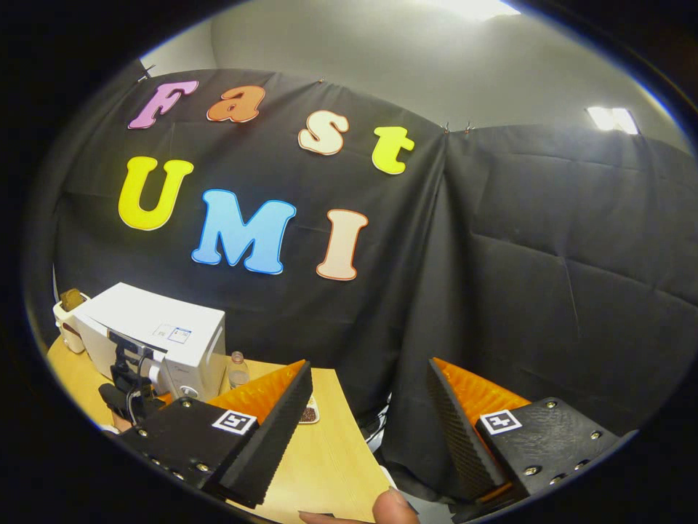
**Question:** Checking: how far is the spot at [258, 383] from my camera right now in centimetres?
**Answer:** approx. 10.8 cm

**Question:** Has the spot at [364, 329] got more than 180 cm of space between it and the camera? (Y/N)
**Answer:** N

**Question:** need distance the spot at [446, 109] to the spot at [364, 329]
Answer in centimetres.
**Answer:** approx. 147.1 cm

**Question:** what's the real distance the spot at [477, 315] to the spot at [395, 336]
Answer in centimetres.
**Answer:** approx. 35.5 cm

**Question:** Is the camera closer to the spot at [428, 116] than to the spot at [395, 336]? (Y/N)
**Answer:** N

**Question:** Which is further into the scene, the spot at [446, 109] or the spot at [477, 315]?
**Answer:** the spot at [446, 109]

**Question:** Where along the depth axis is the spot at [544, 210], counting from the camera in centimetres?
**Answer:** approx. 49.1 cm

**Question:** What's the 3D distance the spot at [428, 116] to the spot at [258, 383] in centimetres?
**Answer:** approx. 142.1 cm

